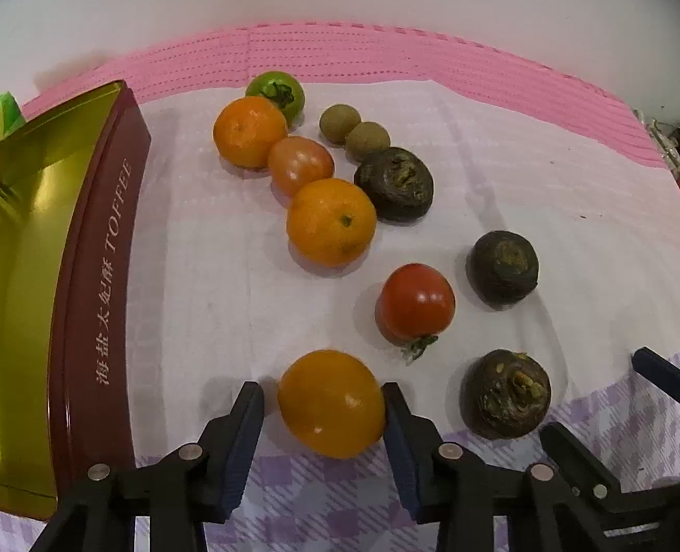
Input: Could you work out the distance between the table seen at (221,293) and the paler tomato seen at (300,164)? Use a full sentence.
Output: The real-world distance between the table seen at (221,293) and the paler tomato seen at (300,164) is approximately 2.7 inches.
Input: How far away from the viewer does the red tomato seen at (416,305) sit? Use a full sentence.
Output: The depth of the red tomato seen at (416,305) is 4.6 inches.
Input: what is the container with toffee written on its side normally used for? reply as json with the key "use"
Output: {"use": "holding toffee candy"}
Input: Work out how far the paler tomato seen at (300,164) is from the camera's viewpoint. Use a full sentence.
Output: In this image, the depth of the paler tomato seen at (300,164) is roughly 5.4 inches.
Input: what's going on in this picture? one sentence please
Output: a black robot gripper is holding a round orange item over a pink, white and purple cloth scattered with small round produce, next to a gold-lined toffee container.
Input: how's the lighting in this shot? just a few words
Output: a bit dim, with soft shadows
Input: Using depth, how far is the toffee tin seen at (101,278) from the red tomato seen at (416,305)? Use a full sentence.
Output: The actual distance between the toffee tin seen at (101,278) and the red tomato seen at (416,305) is close to 5.0 inches.
